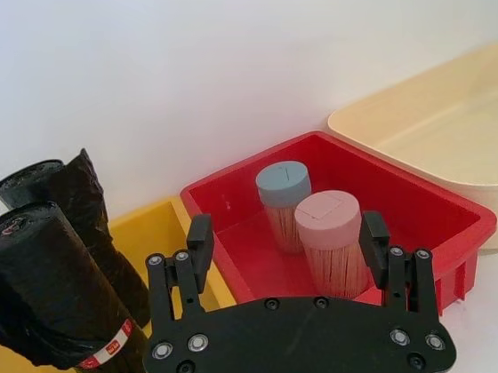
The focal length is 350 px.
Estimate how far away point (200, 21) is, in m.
0.334
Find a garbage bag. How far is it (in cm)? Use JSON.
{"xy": [47, 286], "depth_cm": 17.5}
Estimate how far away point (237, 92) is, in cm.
37.6
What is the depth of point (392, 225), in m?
0.334
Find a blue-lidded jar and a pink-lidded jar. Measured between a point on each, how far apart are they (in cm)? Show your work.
Blue-lidded jar: pixel (284, 191), depth: about 30.6 cm
Pink-lidded jar: pixel (328, 240), depth: about 25.0 cm
Offset in the image plane: about 4.6 cm
Depth offset = 30.6 - 25.0 = 5.6 cm
Total distance = sqrt(offset in the image plane^2 + depth offset^2) = sqrt(4.6^2 + 5.6^2) = 7.2 cm
